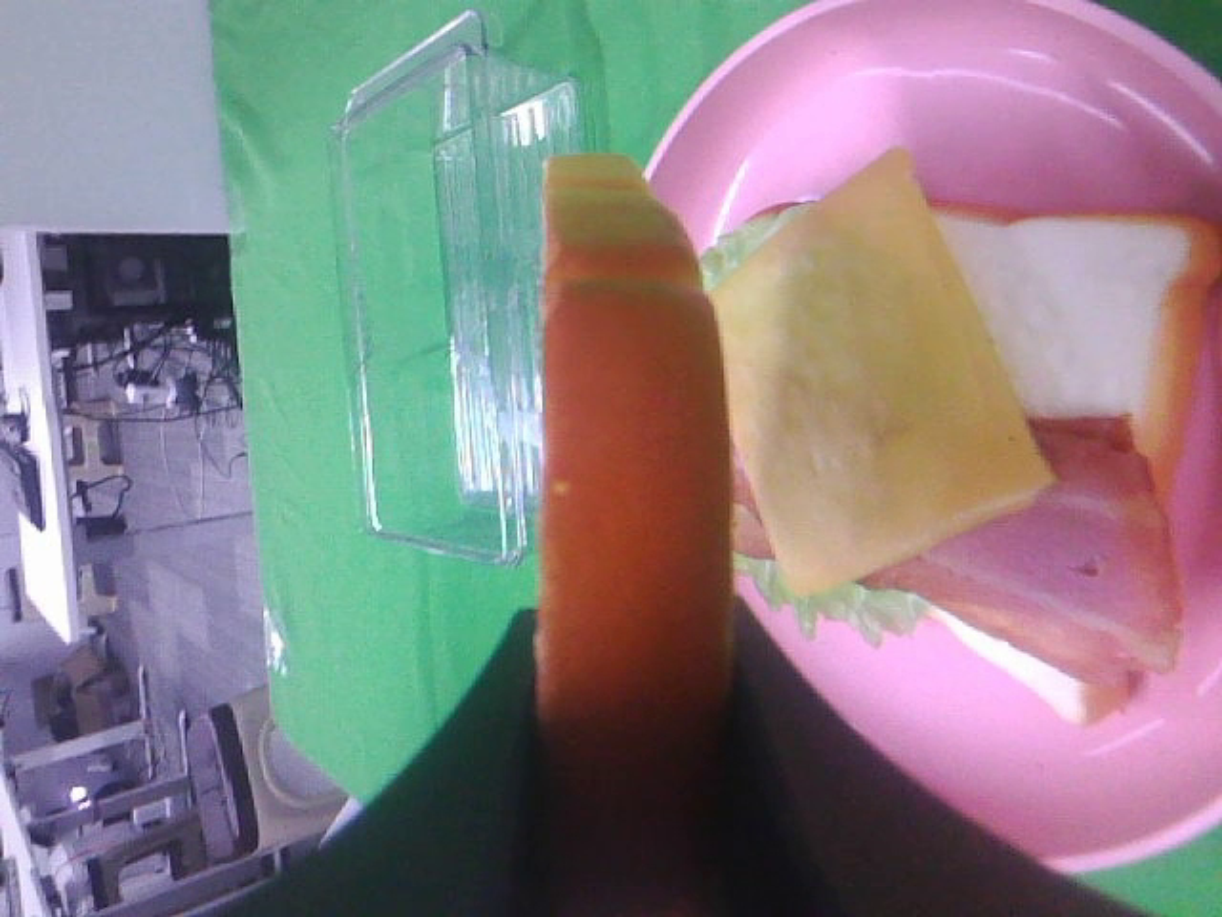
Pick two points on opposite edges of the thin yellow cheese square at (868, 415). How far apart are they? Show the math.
Real size ~ 9.3 cm
Opposite edges: (784, 226), (927, 547)
Size in the image = sqrt((927 - 784)**2 + (547 - 226)**2) = 351 px
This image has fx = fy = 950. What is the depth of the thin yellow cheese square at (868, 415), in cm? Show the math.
Distance = focal length * real size / size in the image = 950 * 9.3 / 351 = 25.2 cm
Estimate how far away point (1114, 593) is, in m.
0.20
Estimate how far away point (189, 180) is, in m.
0.80
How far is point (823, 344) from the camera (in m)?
0.24
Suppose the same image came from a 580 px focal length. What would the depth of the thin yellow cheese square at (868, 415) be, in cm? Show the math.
Distance = focal length * real size / size in the image = 580 * 9.3 / 351 = 15.4 cm
